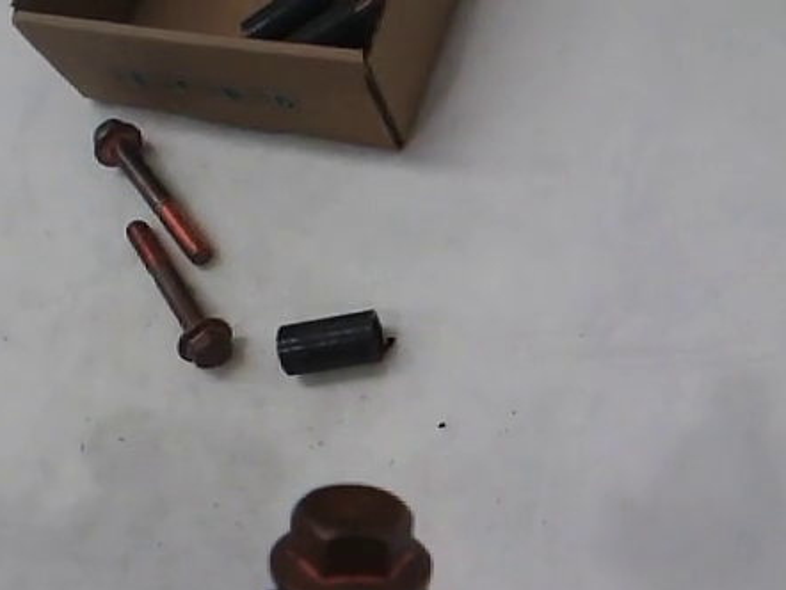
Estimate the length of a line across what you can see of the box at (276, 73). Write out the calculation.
Physical size ≈ 15.0 cm
Endpoints: (61, 73), (431, 73)
Size in the image = 431 - 61 = 370 px
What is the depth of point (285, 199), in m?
0.334
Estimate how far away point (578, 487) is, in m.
0.271
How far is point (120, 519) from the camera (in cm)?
31.6
